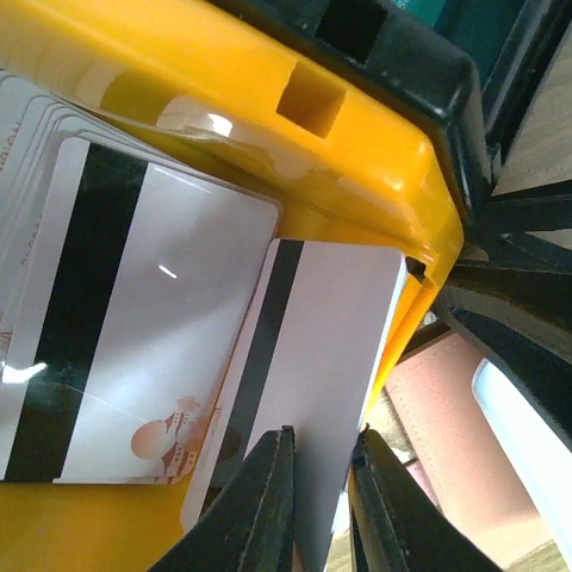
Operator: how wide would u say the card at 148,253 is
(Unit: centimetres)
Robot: Close to 5.1 centimetres.
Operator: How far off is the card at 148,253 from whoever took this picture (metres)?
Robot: I'd say 0.113 metres.
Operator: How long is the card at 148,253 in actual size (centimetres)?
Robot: 8.4 centimetres or so.
